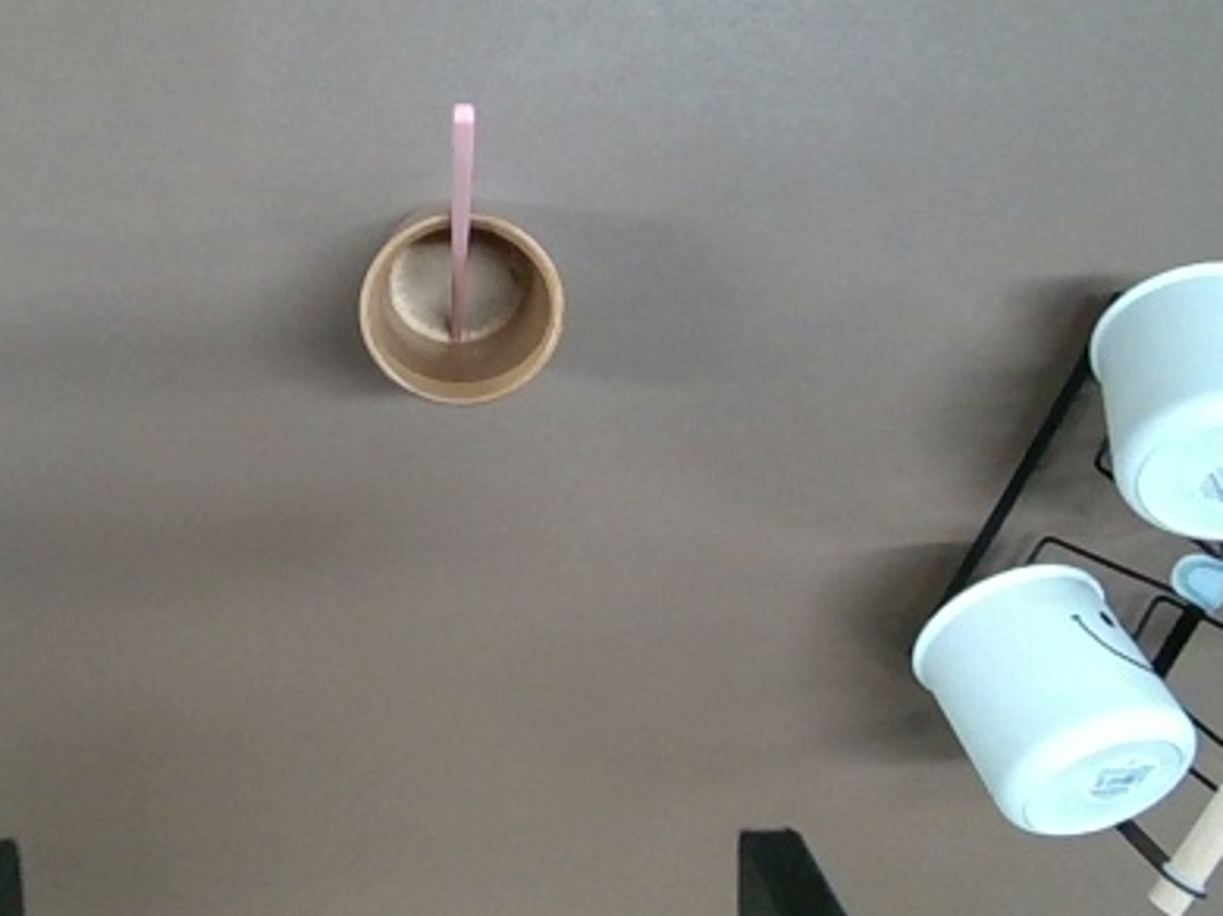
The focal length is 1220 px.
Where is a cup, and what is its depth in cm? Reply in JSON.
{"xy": [1077, 735], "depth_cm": 48.9}
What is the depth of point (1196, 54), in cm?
58.7
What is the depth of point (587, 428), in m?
0.630
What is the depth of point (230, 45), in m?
0.584
